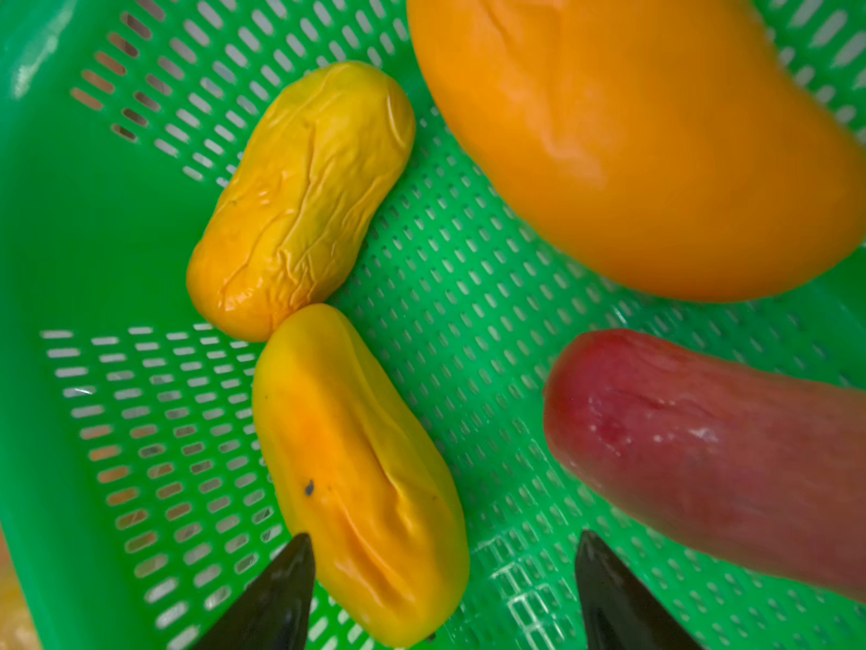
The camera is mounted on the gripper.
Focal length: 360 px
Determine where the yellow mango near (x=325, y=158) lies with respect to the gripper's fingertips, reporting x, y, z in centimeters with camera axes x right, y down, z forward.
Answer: (-4.6, -11.5, 4.3)
